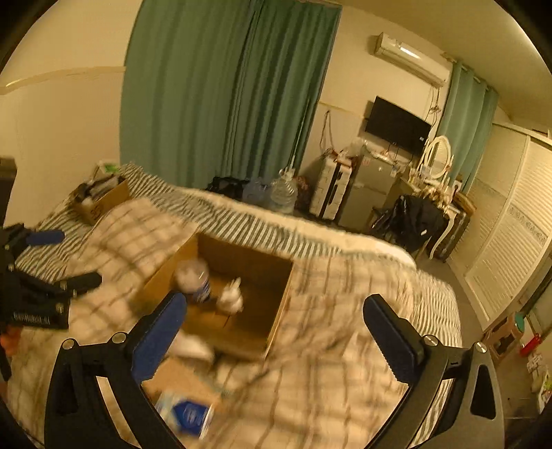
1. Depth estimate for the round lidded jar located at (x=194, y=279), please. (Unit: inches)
14.5 inches.
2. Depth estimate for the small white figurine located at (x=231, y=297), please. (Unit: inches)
14.8 inches.
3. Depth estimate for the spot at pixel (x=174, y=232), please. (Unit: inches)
19.8 inches.
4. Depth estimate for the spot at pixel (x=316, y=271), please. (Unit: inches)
19.2 inches.
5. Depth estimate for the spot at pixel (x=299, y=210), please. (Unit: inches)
85.6 inches.
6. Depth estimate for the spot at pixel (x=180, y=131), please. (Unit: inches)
52.9 inches.
